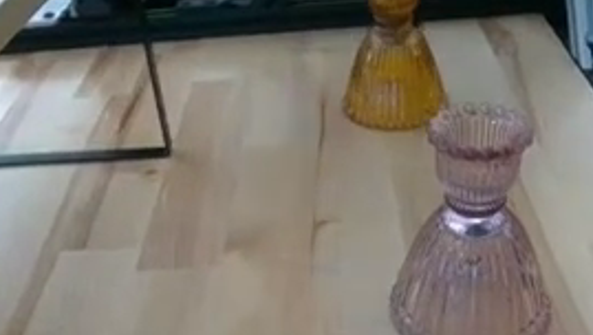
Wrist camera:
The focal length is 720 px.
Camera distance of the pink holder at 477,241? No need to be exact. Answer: ~11 inches
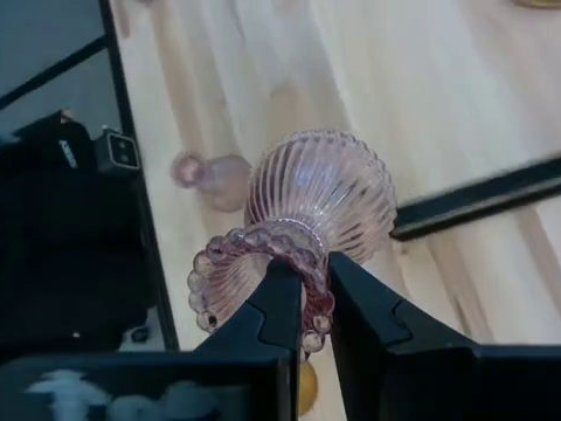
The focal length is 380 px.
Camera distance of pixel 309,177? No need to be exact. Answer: ~5 inches
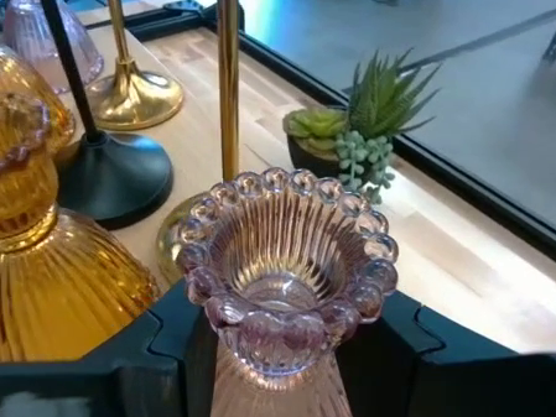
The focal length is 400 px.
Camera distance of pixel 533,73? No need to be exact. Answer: ~96 inches
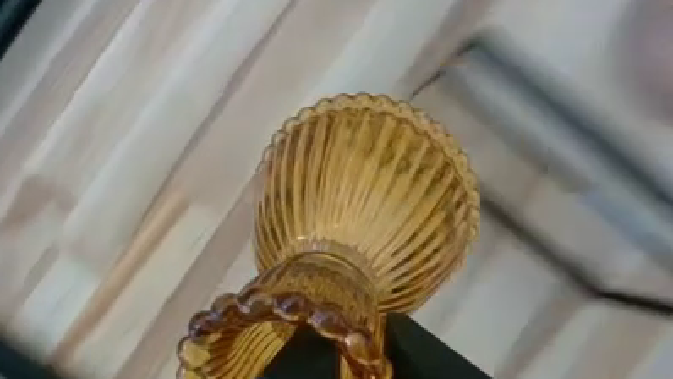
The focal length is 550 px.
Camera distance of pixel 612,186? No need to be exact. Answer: ~16 inches
